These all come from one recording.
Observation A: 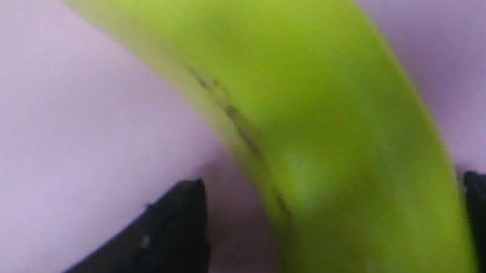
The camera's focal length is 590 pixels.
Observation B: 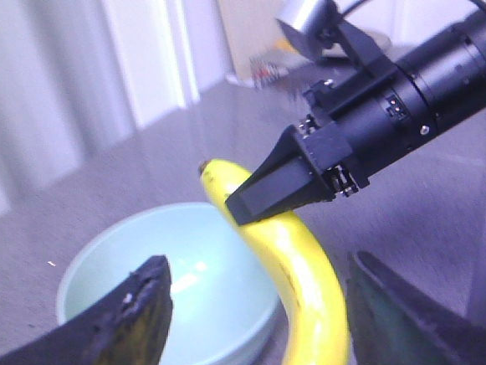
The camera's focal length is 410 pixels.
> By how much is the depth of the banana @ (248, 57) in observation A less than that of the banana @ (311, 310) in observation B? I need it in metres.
0.130
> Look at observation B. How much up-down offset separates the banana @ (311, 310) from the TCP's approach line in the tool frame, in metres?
0.075 down
